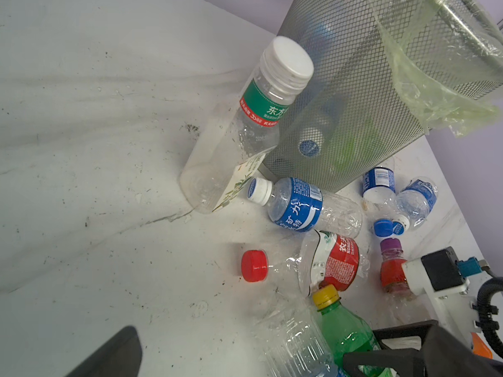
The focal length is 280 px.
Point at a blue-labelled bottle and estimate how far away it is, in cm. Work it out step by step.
Position in the image: (302, 209)
Endpoints: (297, 230), (312, 185)
Size in the image = √((312 - 297)² + (230 - 185)²) = 47 px
Physical size ≈ 5.7 cm
Distance = focal length × physical size / size in the image = 280 × 5.7 / 47 = 34.0 cm
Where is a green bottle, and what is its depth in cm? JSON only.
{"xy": [347, 332], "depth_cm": 30.7}
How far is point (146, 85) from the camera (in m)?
0.383
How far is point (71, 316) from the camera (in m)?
0.233
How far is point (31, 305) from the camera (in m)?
0.224
